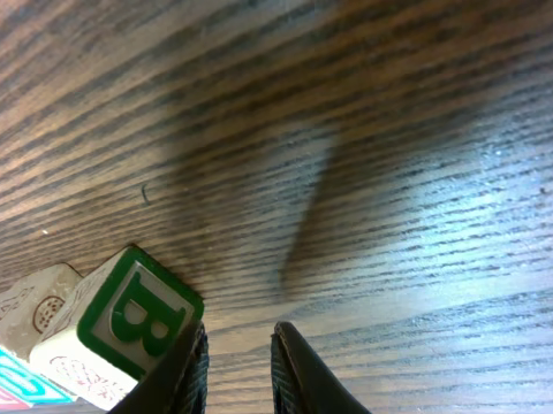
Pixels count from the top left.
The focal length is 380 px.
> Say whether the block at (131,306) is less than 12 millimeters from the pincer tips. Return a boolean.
False
